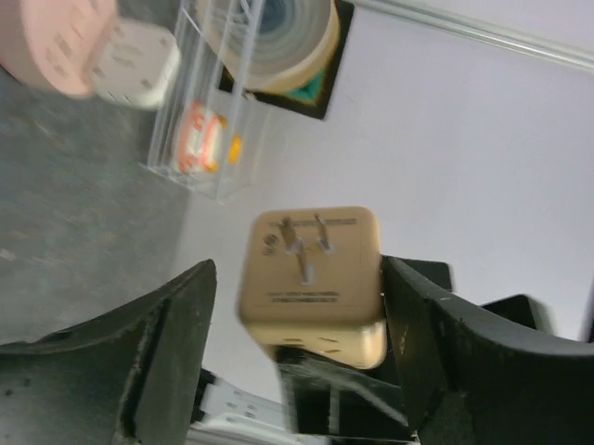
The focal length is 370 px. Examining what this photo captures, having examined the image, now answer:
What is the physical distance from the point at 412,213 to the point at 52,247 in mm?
679

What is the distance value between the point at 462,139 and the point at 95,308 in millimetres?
772

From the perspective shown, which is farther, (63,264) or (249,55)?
(249,55)

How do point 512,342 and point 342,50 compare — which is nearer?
point 512,342

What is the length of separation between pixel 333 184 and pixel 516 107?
446 mm

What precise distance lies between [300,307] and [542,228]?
0.87 meters

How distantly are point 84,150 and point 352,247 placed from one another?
31.4cm

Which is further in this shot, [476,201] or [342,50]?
[476,201]

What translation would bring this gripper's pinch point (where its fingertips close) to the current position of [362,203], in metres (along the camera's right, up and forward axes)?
(0.135, 0.064, 0.661)

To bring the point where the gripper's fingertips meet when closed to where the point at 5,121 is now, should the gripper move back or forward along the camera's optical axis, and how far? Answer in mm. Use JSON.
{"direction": "forward", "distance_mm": 98}

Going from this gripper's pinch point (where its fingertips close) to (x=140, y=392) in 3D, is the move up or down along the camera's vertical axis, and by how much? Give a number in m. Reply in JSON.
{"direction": "down", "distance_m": 0.020}

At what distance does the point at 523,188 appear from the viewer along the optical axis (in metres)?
0.81

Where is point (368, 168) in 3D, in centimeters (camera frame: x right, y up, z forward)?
(14.6, 12.4, 80.8)

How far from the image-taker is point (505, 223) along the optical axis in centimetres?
81.6

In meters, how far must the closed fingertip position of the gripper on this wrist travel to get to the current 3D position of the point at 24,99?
0.25

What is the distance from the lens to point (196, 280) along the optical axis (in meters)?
0.12

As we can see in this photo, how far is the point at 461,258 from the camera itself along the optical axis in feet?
2.69

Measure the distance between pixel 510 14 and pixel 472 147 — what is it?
0.979ft

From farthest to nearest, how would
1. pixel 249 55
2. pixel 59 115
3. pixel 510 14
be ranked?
pixel 510 14 > pixel 249 55 > pixel 59 115

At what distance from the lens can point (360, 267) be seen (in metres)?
0.14

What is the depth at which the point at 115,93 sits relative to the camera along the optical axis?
0.878 feet

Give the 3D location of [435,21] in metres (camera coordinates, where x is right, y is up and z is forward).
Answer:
(0.291, 0.442, 0.786)

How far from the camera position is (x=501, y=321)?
86mm

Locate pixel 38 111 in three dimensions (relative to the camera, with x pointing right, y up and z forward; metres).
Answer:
(-0.200, 0.085, 0.273)

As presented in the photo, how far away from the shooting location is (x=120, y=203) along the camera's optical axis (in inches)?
17.45

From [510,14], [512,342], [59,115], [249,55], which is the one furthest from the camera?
[510,14]

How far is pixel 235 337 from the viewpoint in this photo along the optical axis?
0.81 meters
